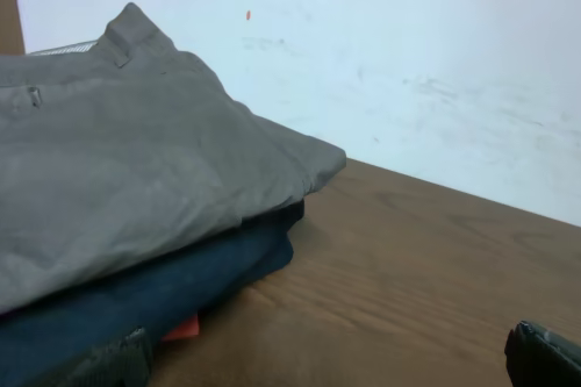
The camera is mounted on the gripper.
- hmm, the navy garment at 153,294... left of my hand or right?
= left
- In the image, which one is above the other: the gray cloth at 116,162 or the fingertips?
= the gray cloth at 116,162
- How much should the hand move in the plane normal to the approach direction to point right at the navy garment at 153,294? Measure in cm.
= left 9.4; down 5.8
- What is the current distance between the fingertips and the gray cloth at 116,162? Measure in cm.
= 16.6
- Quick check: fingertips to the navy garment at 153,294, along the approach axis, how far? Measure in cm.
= 9.0
